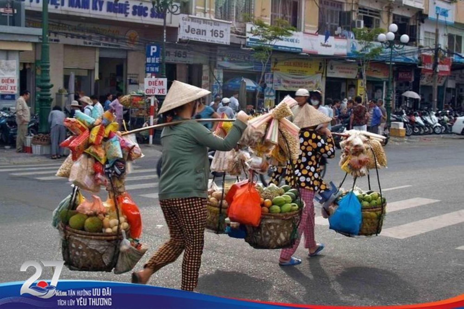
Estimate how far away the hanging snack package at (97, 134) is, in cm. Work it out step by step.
Opposite edges: (100, 124), (94, 144)
True size ≈ 17.0 cm
Apparent size = sqrt((100 - 94)^2 + (144 - 124)^2) = 21 px
Focal length ≈ 660 px
Depth = focal length * true size / apparent size = 660 * 17.0 / 21 = 534.3 cm
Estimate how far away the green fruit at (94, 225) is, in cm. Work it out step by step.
Opposite edges: (84, 224), (102, 224)
True size ≈ 14.8 cm
Apparent size = 102 - 84 = 18 px
Depth = focal length * true size / apparent size = 660 * 14.8 / 18 = 542.7 cm
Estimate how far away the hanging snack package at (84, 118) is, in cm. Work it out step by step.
Opposite edges: (74, 113), (93, 124)
True size ≈ 17.6 cm
Apparent size = sqrt((93 - 74)^2 + (124 - 113)^2) = 22 px
Depth = focal length * true size / apparent size = 660 * 17.6 / 22 = 528.0 cm
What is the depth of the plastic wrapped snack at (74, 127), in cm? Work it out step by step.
Opposite edges: (64, 119), (83, 132)
True size ≈ 18.6 cm
Apparent size = sqrt((83 - 64)^2 + (132 - 119)^2) = 23 px
Depth = focal length * true size / apparent size = 660 * 18.6 / 23 = 533.7 cm
